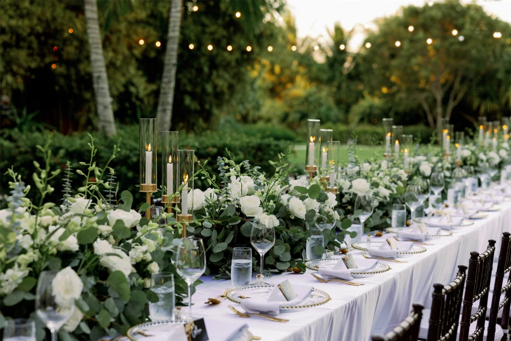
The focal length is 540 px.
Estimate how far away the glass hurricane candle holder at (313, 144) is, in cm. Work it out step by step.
Endpoints: (313, 119), (311, 176)
Physical size ≈ 35.4 cm
Size in the image = √((313 − 311)² + (176 − 119)²) = 57 px
Distance from the camera = focal length × physical size / size in the image = 540 × 35.4 / 57 = 335.4 cm
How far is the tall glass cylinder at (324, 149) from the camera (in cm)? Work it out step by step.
Endpoints: (326, 128), (326, 167)
Physical size ≈ 23.9 cm
Size in the image = 167 − 128 = 39 px
Distance from the camera = focal length × physical size / size in the image = 540 × 23.9 / 39 = 330.9 cm
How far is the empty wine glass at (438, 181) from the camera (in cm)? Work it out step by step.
Endpoints: (436, 171), (436, 195)
Physical size ≈ 17.9 cm
Size in the image = 195 − 171 = 24 px
Distance from the camera = focal length × physical size / size in the image = 540 × 17.9 / 24 = 402.8 cm
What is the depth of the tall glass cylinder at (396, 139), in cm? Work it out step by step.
Endpoints: (397, 125), (397, 156)
Physical size ≈ 25.9 cm
Size in the image = 156 − 125 = 31 px
Distance from the camera = focal length × physical size / size in the image = 540 × 25.9 / 31 = 451.2 cm
